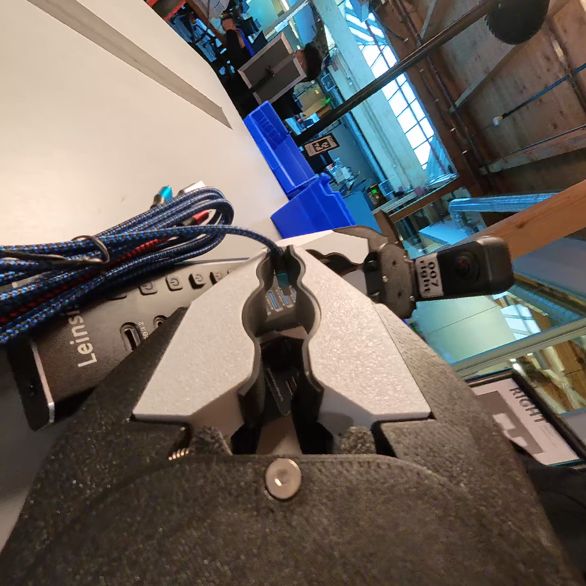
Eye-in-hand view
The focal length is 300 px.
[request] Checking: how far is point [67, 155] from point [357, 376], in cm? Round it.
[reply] 19 cm
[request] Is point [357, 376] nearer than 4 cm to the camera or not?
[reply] no
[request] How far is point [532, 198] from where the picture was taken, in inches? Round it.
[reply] 141 in
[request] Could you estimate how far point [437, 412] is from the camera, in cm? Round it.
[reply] 7 cm
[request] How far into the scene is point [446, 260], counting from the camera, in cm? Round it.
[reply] 26 cm
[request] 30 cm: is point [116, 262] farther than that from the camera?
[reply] no
